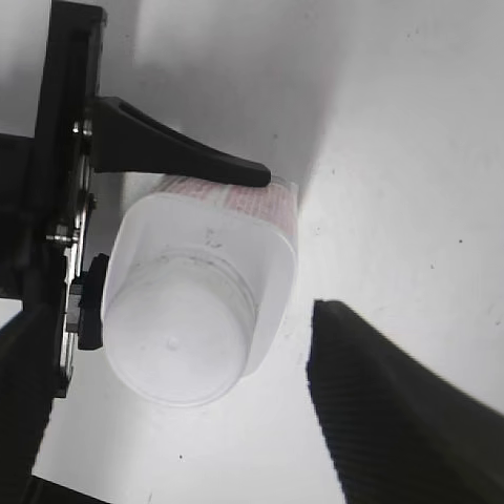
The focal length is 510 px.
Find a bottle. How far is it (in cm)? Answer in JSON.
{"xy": [201, 275], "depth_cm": 13.1}
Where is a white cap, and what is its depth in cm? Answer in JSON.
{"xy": [180, 320], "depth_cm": 12.8}
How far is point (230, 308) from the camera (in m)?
0.128
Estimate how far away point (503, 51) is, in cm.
19.5
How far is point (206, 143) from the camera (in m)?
0.232
